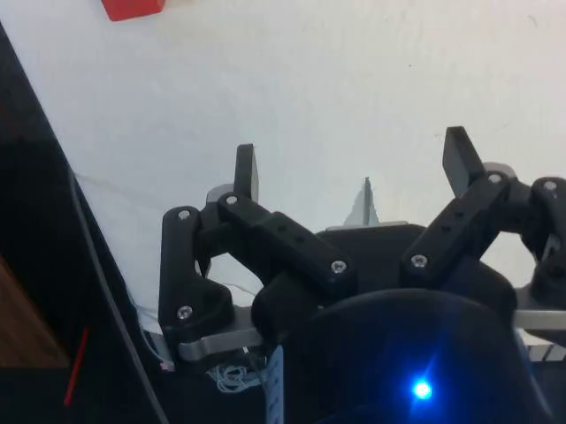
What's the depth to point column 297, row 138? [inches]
~25.8 inches
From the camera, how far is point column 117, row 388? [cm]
~113.9 centimetres
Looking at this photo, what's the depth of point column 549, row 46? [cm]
~56.4 centimetres
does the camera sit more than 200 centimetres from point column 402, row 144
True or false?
false
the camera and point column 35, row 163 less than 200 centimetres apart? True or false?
true
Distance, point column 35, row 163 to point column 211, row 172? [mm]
~612 millimetres
